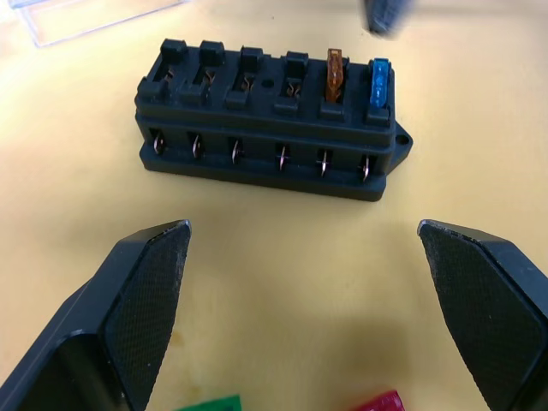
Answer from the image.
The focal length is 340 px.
Operator: I need to know if pixel (362, 139) is closer than 50 millimetres to the camera.
Robot: no
Operator: Looking at this photo, what's the depth of pixel (336, 96)?
Robot: 114 millimetres
Operator: What's the camera's distance to the blue fuse at (377, 83)?
Robot: 109 millimetres
Operator: How far does the camera sit from the tan fuse at (334, 72)?
Robot: 111 millimetres
